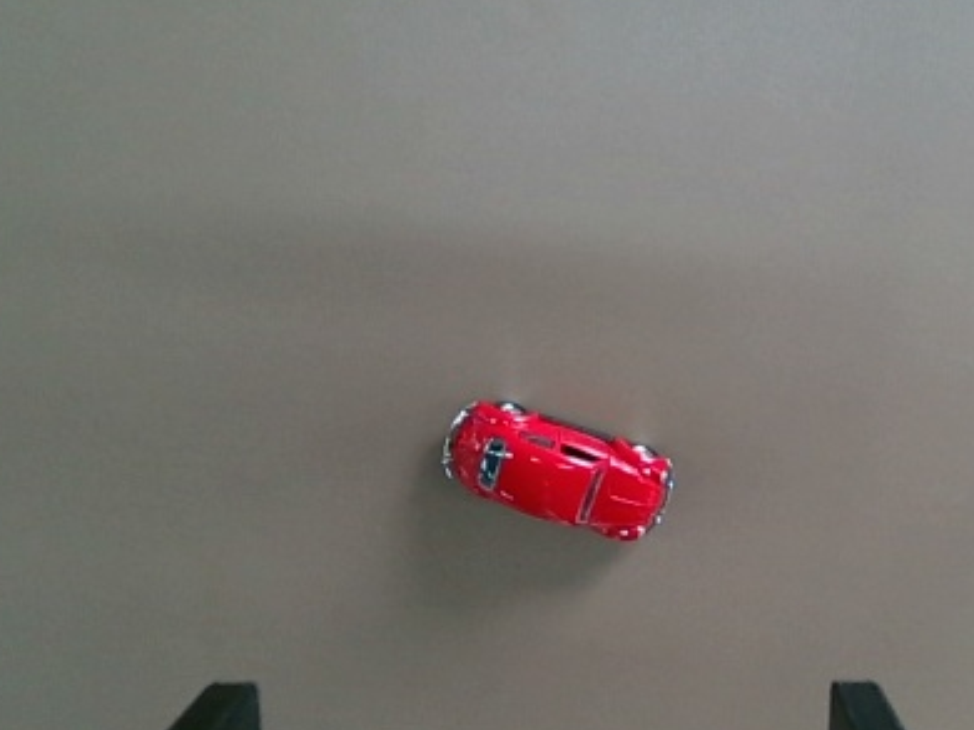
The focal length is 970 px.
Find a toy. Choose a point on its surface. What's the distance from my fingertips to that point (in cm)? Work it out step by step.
Where the fingertips would meet: at (547, 702), depth ≈ 16.4 cm
Toy: at (554, 469), depth ≈ 45.3 cm
Forward = object depth − fingertip depth = 45.3 − 16.4 = 28.9 cm
Right of the fingertips ≈ -1.5 cm
Down from the fingertips ≈ 0.0 cm
Total distance = √(forward² + right² + down²) = √(28.9² + (-1.5)² + 0.0²) = 28.9 cm
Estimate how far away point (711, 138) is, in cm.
45.3
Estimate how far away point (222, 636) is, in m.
0.502
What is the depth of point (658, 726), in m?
0.524
